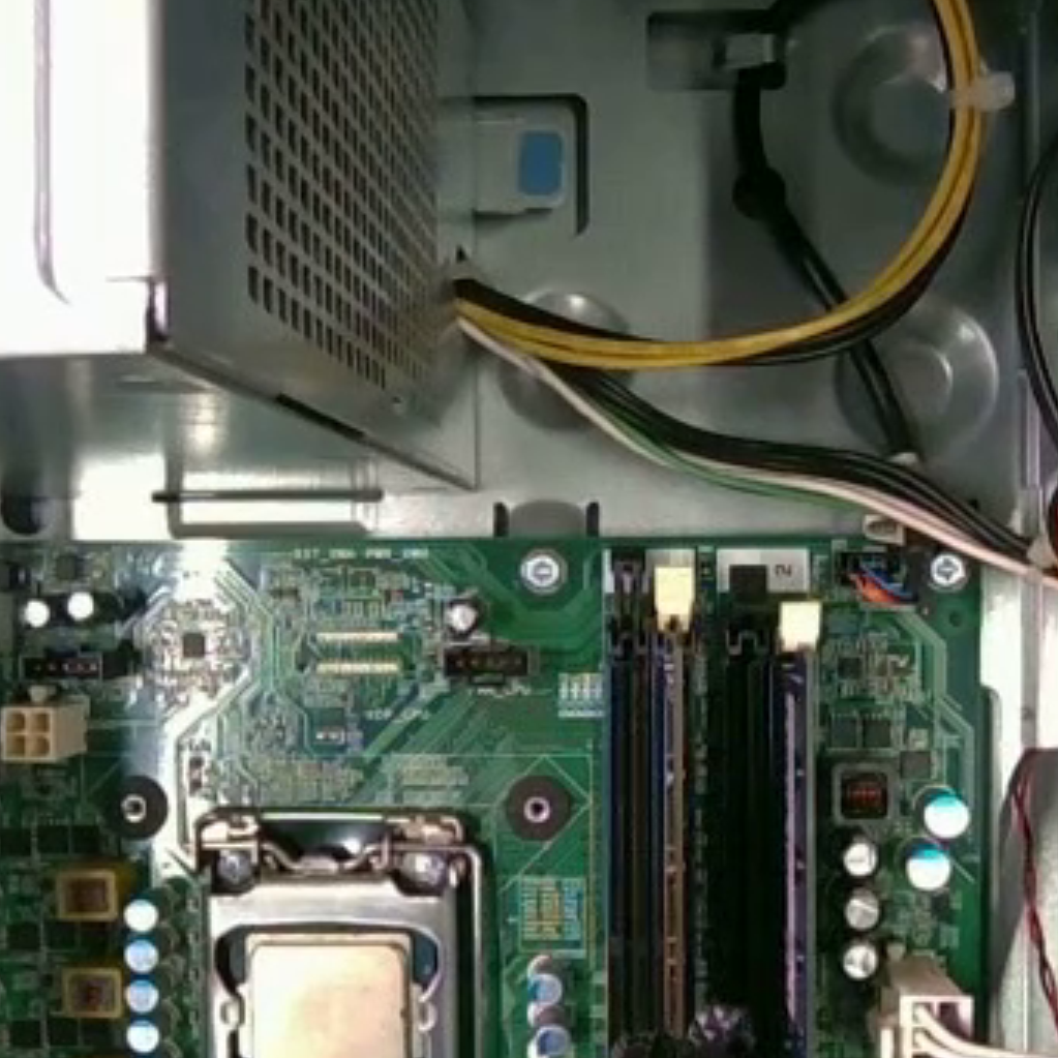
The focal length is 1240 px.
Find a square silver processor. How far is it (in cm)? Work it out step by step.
Pixel: (330, 1000)
Edges: (246, 1022), (411, 1022)
Span in pixels = 411 - 246 = 165 px
True span ≈ 3.0 cm
Depth = focal length × true span / span in pixels = 1240 × 3.0 / 165 = 22.5 cm
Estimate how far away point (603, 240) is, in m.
0.23
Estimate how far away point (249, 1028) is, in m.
0.22
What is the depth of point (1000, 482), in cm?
22.8
